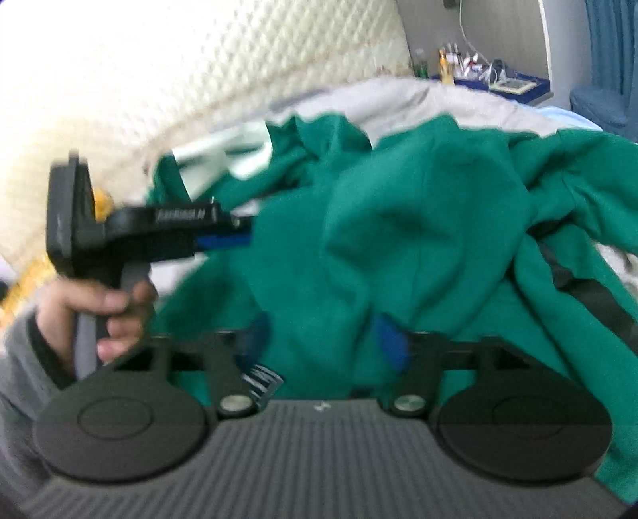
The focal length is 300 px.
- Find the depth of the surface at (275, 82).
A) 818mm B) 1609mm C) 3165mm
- A)
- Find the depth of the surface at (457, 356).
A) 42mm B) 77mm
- B)
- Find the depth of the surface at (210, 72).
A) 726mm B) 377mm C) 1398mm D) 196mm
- A)
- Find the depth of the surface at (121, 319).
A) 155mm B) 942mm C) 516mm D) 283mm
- A)
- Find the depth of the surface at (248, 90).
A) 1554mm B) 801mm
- B)
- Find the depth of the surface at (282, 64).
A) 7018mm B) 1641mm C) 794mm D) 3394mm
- C)
